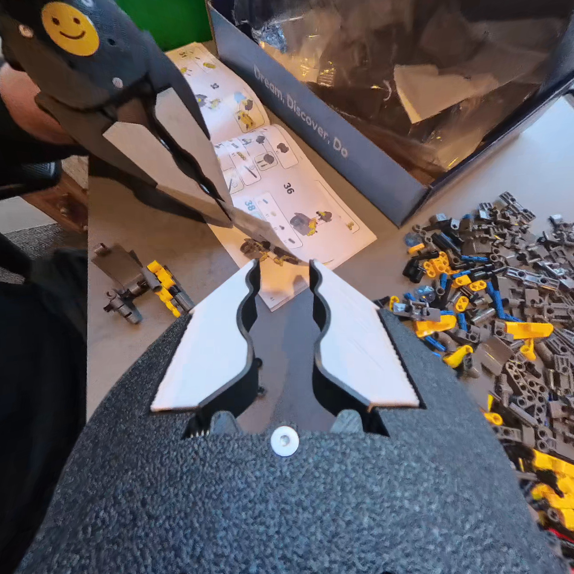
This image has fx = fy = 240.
- What's the depth of the point at (x=116, y=91) in this frame? Use inches. Tell me briefly.
- Roughly 6.2 inches from the viewpoint.
- How far would I have to move to get from the point at (x=102, y=272) to the point at (x=116, y=91) in a straight line? Use inches. Tell me briefly.
- Around 5.5 inches, point to point.
- Say the depth of the point at (x=303, y=21). Use inches. Tell me briefly.
- 9.6 inches or so.
- Give me the range from the camera to the point at (x=135, y=415). Use inches. Tell me briefly.
- Roughly 2.4 inches.
- I'm trying to figure out how much farther back the point at (x=102, y=272) is than the point at (x=73, y=13). Any idea? Use inches. Tell me briefly.
- 3.0 inches, approximately.
